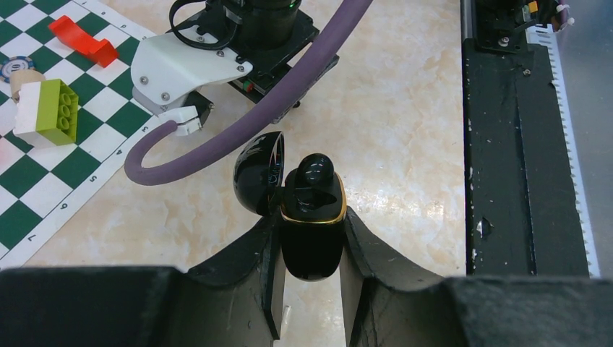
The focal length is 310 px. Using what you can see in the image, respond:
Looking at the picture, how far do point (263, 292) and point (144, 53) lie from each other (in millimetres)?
201

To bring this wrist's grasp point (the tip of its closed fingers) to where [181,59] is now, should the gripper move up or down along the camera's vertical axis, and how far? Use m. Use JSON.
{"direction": "up", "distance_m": 0.098}

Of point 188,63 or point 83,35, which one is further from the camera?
point 83,35

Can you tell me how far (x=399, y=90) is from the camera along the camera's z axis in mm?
395

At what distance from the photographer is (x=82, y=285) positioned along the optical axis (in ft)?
0.108

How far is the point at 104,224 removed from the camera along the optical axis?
0.310m

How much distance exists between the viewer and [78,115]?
0.355m

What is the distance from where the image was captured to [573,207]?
337 mm

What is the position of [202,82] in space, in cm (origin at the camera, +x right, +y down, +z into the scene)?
(-7.5, -6.2, 21.2)

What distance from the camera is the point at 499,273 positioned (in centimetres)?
30.9

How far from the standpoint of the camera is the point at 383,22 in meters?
0.441

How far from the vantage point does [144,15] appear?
1.384 feet

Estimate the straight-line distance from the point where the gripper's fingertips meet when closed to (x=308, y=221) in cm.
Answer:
5.2

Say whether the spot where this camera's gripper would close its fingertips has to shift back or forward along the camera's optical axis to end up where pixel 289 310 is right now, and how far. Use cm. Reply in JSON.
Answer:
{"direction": "forward", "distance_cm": 13.8}

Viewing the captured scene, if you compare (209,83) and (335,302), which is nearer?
(209,83)

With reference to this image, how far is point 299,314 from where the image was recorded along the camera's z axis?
28.7cm

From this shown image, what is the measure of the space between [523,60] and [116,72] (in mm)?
527

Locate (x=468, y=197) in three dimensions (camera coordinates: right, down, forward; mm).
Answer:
(174, 27, 345)

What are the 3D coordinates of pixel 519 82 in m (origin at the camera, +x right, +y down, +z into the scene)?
(0.271, -0.119, 0.403)

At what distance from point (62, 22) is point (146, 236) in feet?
0.956

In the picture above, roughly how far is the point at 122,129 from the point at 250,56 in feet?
0.661

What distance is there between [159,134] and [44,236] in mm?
203

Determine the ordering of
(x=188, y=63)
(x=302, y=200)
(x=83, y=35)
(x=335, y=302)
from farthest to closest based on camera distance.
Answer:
1. (x=83, y=35)
2. (x=335, y=302)
3. (x=188, y=63)
4. (x=302, y=200)

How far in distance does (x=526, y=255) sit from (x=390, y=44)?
0.996ft

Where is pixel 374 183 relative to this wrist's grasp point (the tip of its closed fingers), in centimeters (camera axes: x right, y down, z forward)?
(6.9, -0.9, 19.4)

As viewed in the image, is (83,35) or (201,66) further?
(83,35)

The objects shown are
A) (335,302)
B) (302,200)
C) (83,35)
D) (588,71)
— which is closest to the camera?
(302,200)
